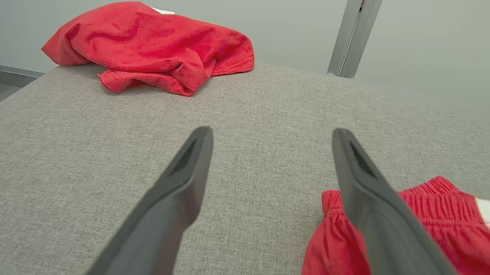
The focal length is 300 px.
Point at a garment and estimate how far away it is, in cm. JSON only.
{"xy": [157, 49], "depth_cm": 36.5}
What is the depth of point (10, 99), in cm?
32.3
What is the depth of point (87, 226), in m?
0.197
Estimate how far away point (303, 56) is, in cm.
76.5
